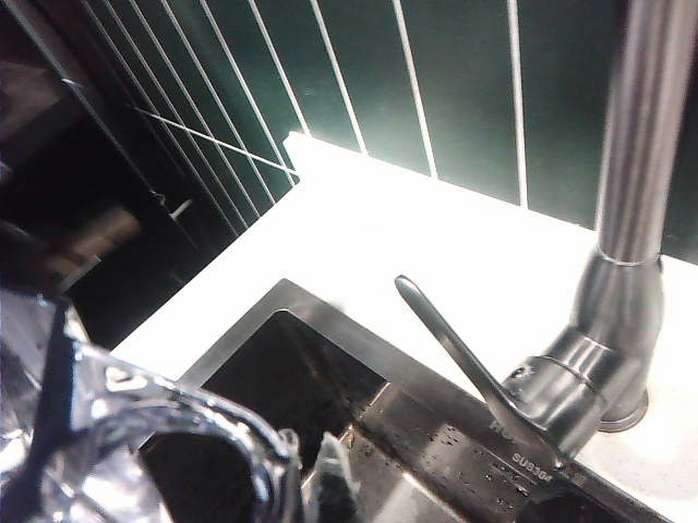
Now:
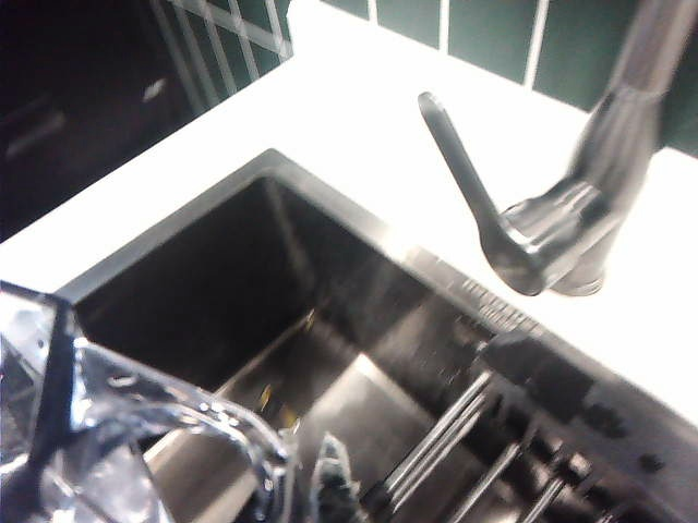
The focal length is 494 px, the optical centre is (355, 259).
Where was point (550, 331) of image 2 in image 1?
[590, 477]
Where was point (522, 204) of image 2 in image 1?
[526, 370]
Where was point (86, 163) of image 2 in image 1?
[127, 290]
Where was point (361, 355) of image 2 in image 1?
[407, 473]
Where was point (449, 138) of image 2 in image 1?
[436, 322]
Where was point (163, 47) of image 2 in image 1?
[185, 170]
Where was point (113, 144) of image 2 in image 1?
[150, 266]
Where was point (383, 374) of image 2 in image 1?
[432, 493]
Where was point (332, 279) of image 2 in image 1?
[362, 402]
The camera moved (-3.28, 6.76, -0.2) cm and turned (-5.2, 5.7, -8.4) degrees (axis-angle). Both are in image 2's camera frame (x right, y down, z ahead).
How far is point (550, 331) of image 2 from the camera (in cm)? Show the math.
Match in image 1: (590, 477)
Lens distortion: small
Without the rotation = (590, 477) rotated by (5.2, -5.7, 8.4) degrees = (497, 444)
Shift in y = 444 − 331 = 113 px
Pixels from centre = 444 − 259 = 185 px
Depth = (focal length × move down − pixels from centre × move ahead) / shift = (494 × 6.76 − 185 × (-0.2)) / 113 = (3339.44 − (-37)) / 113 = 3376.44 / 113 = 29.9 cm
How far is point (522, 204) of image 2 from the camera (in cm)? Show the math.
Match in image 1: (526, 370)
Lens distortion: small
Without the rotation = (526, 370) rotated by (5.2, -5.7, 8.4) degrees = (456, 341)
Shift in y = 341 − 204 = 137 px
Pixels from centre = 341 − 259 = 82 px
Depth = (focal length × move down − pixels from centre × move ahead) / shift = (494 × 6.76 − 82 × (-0.2)) / 137 = (3339.44 − (-16.4)) / 137 = 3355.84 / 137 = 24.5 cm
